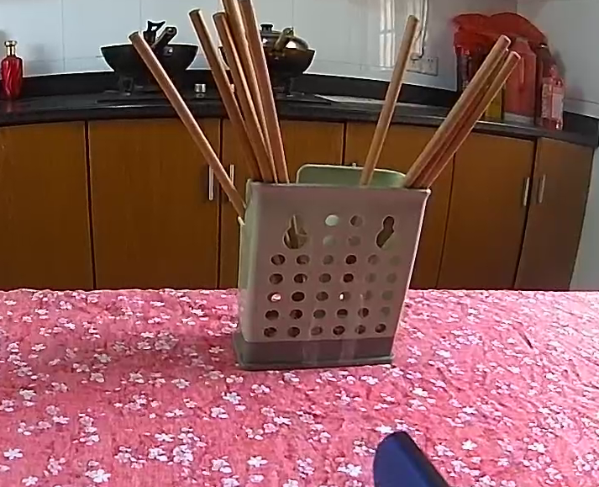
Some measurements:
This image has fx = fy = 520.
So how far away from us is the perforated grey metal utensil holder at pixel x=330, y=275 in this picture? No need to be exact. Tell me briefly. Depth: 0.38 m.
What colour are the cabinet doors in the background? Brown
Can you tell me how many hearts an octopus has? An octopus has three hearts.
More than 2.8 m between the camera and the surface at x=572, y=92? No.
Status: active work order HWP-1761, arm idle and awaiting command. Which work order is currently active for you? HWP-1761
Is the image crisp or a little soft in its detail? A little soft
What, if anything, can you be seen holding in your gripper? Nothing can be seen held in my gripper.
